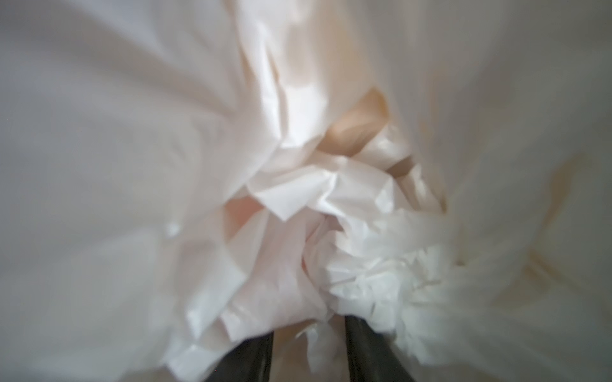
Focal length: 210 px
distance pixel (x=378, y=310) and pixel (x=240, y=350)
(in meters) About 0.041 m
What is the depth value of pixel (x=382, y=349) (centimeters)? About 6.1 cm
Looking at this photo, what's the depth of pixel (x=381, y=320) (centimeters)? About 6.5 cm
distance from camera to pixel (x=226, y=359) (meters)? About 0.058 m
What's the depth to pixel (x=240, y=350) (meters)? About 0.061 m
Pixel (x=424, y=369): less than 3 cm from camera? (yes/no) No
